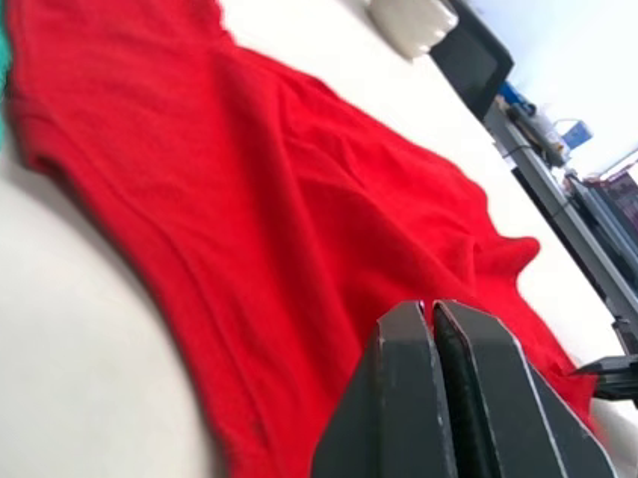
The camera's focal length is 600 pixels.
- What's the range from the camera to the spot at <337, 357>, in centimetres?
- It's 23.5 centimetres away.
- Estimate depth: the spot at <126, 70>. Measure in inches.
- Looks like 10.8 inches.
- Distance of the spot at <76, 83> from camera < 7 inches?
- No
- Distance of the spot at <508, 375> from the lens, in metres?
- Maybe 0.069 metres.
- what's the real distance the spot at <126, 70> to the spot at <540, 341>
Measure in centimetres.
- It comes to 33.5 centimetres.
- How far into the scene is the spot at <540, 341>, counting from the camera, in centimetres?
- Somewhere near 43.6 centimetres.
